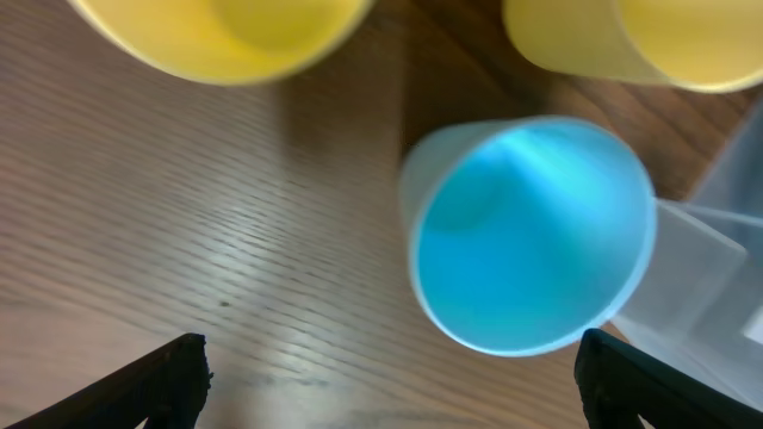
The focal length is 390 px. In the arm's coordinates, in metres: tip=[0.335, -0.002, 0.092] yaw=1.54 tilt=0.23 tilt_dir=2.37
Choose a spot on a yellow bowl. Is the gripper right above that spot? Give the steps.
Yellow bowl: pixel (290, 25)
Going straight down, the gripper lands at: (349, 223)
Offset right in the picture ≈ -0.024 m
Offset up in the picture ≈ 0.089 m
Picture right, in the arm's axes = (cos(yaw), sin(yaw)) = (cos(1.54), sin(1.54)) = (0.031, 1.000)
Picture up, in the arm's axes = (-sin(yaw), cos(yaw)) = (-1.000, 0.031)
Move = offset right × picture right + offset up × picture up = -0.024 × (0.031, 1.000) + 0.089 × (-1.000, 0.031) = (-0.090, -0.021) m
Goal = tip + move = (0.335, -0.002) + (-0.090, -0.021) = (0.245, -0.023) m
Distance to move = √((-0.090)² + (-0.021)²) = 0.092 m
Lined up (within 0.02 m)? 0.092 ≥ 0.02, so no
